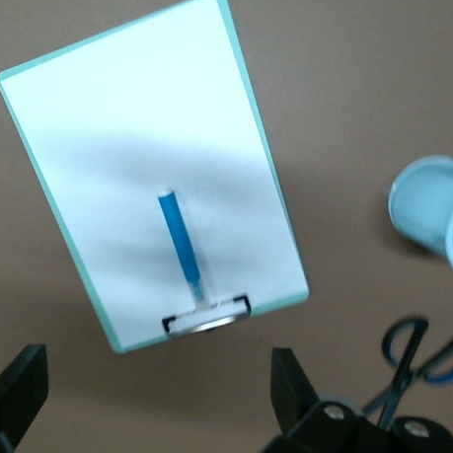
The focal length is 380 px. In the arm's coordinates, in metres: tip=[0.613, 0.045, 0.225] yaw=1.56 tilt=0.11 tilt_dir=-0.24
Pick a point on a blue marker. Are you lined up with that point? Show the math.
Blue marker: pixel (169, 203)
Where the gripper would land: (180, 230)
Offset right in the image ≈ -0.010 m
Offset up in the image ≈ 0.026 m
Image right, in the arm's axes = (cos(yaw), sin(yaw)) = (cos(1.56), sin(1.56)) = (0.011, 1.000)
Image up, in the arm's axes = (-sin(yaw), cos(yaw)) = (-1.000, 0.011)
Move = offset right × image right + offset up × image up = -0.010 × (0.011, 1.000) + 0.026 × (-1.000, 0.011) = (-0.026, -0.010) m
New position = tip + move = (0.613, 0.045) + (-0.026, -0.010) = (0.587, 0.035) m
Length of the move = √((-0.026)² + (-0.010)²) = 0.028 m
Lined up (within 0.02 m)? 0.028 ≥ 0.02, so no
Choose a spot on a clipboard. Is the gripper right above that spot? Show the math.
Clipboard: pixel (140, 110)
Where the gripper would land: (180, 230)
Offset right in the image ≈ -0.036 m
Offset up in the image ≈ 0.114 m
Image right, in the arm's axes = (cos(yaw), sin(yaw)) = (cos(1.56), sin(1.56)) = (0.011, 1.000)
Image up, in the arm's axes = (-sin(yaw), cos(yaw)) = (-1.000, 0.011)
Move = offset right × image right + offset up × image up = -0.036 × (0.011, 1.000) + 0.114 × (-1.000, 0.011) = (-0.114, -0.035) m
New position = tip + move = (0.613, 0.045) + (-0.114, -0.035) = (0.499, 0.010) m
Length of the move = √((-0.114)² + (-0.035)²) = 0.119 m
Lined up (within 0.02 m)? 0.119 ≥ 0.02, so no
